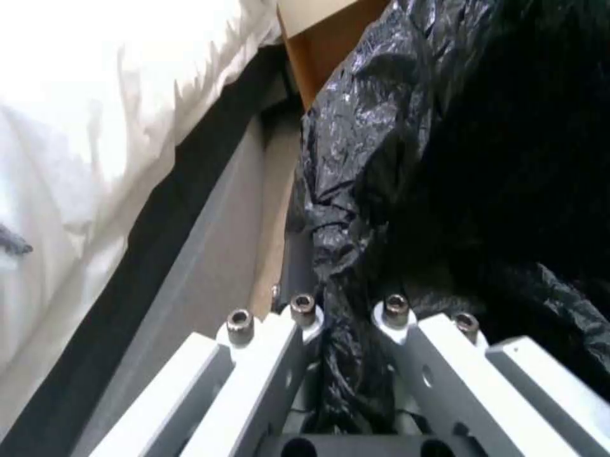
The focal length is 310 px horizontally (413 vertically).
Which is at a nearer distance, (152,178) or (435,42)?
(435,42)

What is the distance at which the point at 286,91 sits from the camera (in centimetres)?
142.8

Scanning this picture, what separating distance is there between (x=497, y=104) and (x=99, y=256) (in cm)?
40.8

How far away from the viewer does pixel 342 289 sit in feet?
0.338

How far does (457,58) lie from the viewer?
11.7cm

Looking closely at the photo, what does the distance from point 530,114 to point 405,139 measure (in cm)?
9.6

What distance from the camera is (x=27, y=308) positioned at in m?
0.274

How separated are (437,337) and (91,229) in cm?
39.2

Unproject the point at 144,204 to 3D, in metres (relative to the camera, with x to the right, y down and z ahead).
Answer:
(-0.245, -0.031, 0.467)

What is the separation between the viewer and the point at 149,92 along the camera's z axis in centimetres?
44.6

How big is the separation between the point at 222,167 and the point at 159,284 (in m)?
0.294

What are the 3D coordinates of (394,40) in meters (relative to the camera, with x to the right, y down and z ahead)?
(0.033, -0.054, 0.116)

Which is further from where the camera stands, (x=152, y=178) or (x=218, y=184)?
(x=218, y=184)

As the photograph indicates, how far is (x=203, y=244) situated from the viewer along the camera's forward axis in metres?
0.559

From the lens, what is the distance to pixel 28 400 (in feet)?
0.947

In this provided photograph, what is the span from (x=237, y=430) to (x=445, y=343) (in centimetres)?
5.3

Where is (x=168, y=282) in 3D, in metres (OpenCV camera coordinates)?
(-0.219, 0.061, 0.492)

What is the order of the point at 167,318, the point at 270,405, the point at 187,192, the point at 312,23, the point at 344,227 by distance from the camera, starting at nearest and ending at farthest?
the point at 270,405, the point at 344,227, the point at 167,318, the point at 187,192, the point at 312,23

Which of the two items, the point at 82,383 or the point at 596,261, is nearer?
the point at 596,261

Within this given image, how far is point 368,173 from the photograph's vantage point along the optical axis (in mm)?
111

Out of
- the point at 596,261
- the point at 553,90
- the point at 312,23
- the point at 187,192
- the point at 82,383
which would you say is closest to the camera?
the point at 553,90

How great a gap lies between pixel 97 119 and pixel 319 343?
0.390 meters

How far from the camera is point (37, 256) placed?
0.940ft
